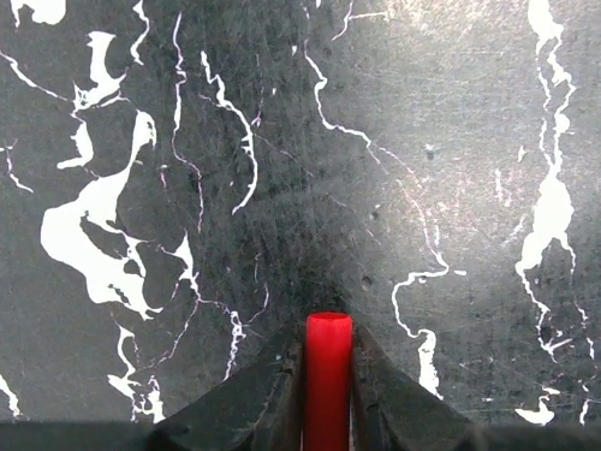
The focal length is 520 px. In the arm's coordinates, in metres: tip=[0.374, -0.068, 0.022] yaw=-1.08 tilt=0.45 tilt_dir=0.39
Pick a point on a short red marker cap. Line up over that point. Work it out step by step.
Short red marker cap: at (327, 399)
Spot straight below the gripper: (324, 333)
Error right in the picture ≈ 0.000 m
Error up in the picture ≈ 0.002 m
Picture right, in the arm's axes = (cos(yaw), sin(yaw)) = (cos(-1.08), sin(-1.08)) = (0.471, -0.882)
Picture up, in the arm's axes = (-sin(yaw), cos(yaw)) = (0.882, 0.471)
Move = error right · picture right + error up · picture up = 0.000 · (0.471, -0.882) + 0.002 · (0.882, 0.471) = (0.002, 0.001) m
Target = tip + move = (0.374, -0.068) + (0.002, 0.001) = (0.376, -0.067) m
Length of the move = √(0.002² + 0.001²) = 0.002 m
Lined up already (within 0.02 m)? 0.002 < 0.02, so yes
